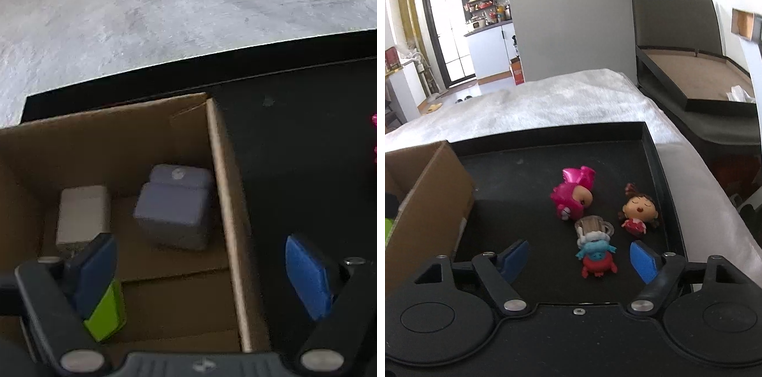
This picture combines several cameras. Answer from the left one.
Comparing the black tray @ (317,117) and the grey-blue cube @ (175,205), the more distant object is the black tray.
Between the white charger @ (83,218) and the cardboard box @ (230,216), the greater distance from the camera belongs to the white charger.
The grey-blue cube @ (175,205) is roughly 0.05 metres across.
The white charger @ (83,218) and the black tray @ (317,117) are 0.20 metres apart.
